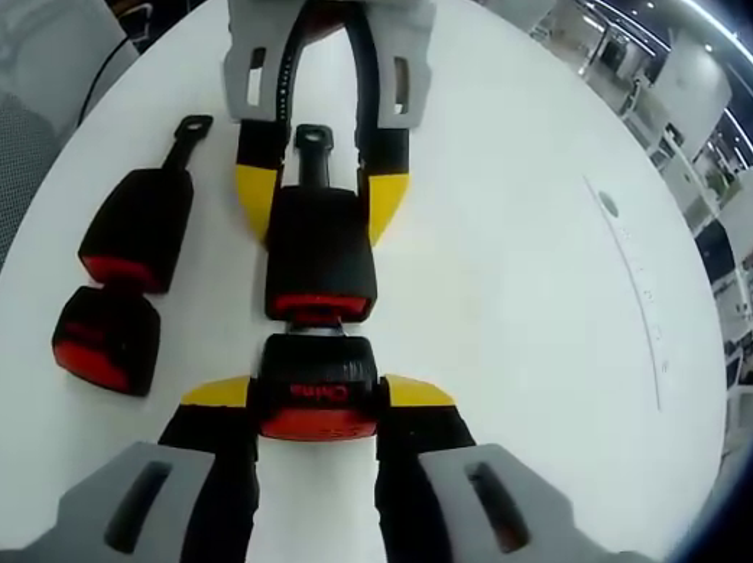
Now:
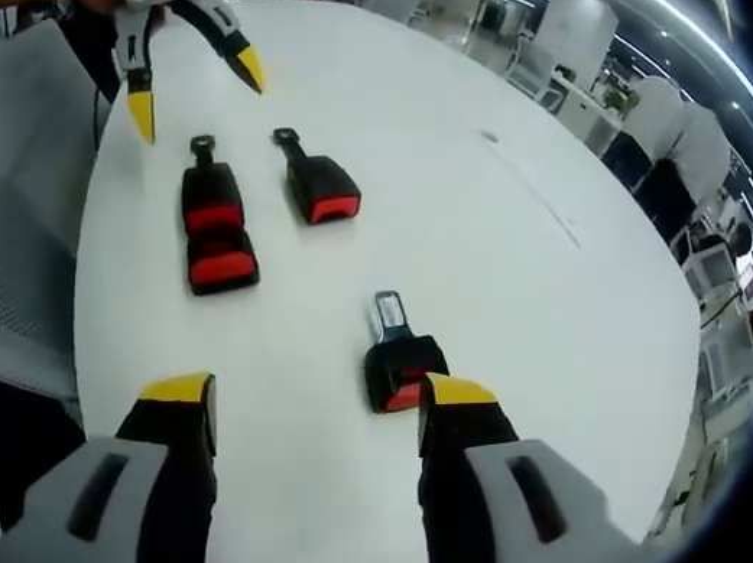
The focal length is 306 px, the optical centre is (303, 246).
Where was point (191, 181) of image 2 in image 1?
[120, 200]
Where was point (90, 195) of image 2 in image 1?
[50, 176]
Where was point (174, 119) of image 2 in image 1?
[191, 85]
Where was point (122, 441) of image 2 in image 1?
on the gripper
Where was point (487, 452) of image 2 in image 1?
on the gripper
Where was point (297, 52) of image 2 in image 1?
hidden
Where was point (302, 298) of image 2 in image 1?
hidden
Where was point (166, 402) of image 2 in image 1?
on the gripper
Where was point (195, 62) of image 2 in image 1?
hidden
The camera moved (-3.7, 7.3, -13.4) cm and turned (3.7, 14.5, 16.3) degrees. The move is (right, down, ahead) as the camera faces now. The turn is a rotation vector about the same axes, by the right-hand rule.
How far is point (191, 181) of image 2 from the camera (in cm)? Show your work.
Match in image 1: (120, 200)
Lens distortion: too large to triangulate
Depth ~ 24.7 cm
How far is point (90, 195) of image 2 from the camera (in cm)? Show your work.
Match in image 1: (50, 176)
Lens distortion: too large to triangulate
Depth ~ 26.3 cm
